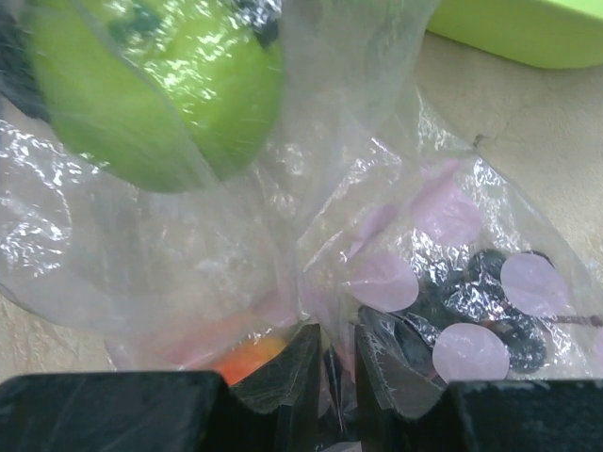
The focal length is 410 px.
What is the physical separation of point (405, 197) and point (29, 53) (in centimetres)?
14.7

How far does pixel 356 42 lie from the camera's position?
8.05 inches

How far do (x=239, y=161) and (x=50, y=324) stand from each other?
15.2 cm

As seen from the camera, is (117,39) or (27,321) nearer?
(117,39)

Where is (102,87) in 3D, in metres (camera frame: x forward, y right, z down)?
(0.113, -0.052, -0.036)

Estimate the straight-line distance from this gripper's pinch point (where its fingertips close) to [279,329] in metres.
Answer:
0.064

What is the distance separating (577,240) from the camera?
0.662ft

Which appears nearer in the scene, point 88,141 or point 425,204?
point 88,141

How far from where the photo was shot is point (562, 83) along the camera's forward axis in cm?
21.1

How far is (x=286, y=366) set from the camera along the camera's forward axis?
3.74 inches

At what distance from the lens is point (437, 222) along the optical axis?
0.582ft

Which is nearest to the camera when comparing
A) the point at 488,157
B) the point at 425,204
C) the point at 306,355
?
the point at 306,355

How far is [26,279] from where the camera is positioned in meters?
0.219

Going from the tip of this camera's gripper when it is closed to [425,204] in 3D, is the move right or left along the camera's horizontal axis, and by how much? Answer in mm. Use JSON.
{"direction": "right", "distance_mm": 45}

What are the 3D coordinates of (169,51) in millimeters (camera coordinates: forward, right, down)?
(112, -35, -46)

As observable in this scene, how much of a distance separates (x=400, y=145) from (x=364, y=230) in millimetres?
51

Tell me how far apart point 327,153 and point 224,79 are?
9.5cm

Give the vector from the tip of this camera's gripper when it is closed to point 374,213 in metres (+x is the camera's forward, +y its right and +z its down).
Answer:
(0.049, 0.022, -0.044)

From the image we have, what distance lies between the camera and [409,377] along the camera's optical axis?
87mm

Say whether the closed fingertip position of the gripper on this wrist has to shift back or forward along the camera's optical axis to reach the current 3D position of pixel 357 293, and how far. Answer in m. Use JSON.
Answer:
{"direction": "forward", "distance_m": 0.025}

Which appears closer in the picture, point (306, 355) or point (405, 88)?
point (306, 355)

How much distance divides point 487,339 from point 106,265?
0.183 m

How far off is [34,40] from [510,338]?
17.5 centimetres

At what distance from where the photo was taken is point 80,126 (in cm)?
11.9

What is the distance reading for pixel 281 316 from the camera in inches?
7.99

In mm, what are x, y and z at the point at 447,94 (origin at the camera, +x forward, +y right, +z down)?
(215, 79, -71)

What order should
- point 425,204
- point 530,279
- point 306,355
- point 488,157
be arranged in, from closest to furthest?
1. point 306,355
2. point 530,279
3. point 425,204
4. point 488,157
